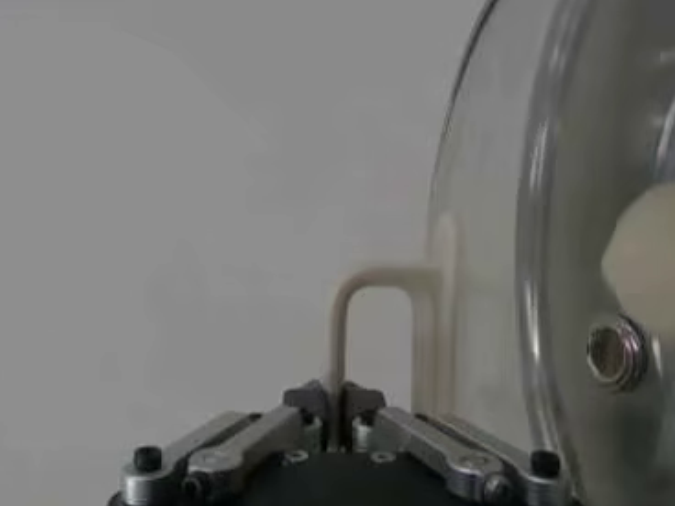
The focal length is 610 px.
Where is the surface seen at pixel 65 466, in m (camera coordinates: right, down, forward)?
(-0.232, 0.182, 0.498)

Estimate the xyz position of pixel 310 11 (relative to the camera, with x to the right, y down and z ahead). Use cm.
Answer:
(-2.4, -20.9, 52.1)

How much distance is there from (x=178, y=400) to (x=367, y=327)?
0.567 ft

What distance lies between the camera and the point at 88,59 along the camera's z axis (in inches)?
19.65

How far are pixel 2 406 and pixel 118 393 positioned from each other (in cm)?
9.9

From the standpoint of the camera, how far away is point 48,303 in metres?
0.496

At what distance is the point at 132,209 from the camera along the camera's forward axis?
0.503 meters

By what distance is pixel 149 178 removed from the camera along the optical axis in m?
0.504

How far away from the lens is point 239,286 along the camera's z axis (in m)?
0.512

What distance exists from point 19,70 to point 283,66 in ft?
0.737

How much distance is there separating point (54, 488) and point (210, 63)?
0.387 m

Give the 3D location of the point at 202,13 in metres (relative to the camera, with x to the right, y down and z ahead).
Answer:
(-0.116, -0.206, 0.511)

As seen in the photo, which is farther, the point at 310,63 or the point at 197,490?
the point at 310,63

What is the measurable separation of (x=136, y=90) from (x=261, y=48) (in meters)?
0.113

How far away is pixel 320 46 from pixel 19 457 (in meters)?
0.437

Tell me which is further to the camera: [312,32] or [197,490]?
[312,32]

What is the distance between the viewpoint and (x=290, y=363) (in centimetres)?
51.5

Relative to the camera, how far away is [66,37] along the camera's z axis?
497 millimetres

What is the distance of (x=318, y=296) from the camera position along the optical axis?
519mm

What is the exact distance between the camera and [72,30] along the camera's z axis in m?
0.497
